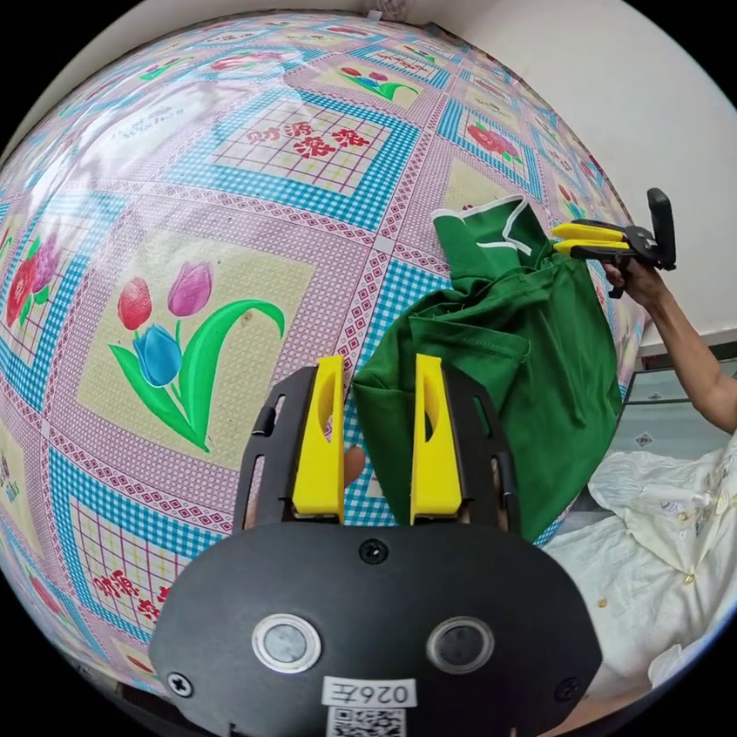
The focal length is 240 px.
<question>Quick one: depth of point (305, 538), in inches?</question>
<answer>1.9</answer>
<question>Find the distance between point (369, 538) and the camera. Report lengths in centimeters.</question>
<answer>4.9</answer>
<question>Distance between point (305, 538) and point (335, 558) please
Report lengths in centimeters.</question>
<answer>0.9</answer>
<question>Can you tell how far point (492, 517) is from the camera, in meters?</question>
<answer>0.057</answer>
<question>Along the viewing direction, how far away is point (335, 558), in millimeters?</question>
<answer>45</answer>
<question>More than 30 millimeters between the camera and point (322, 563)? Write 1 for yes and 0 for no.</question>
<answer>1</answer>
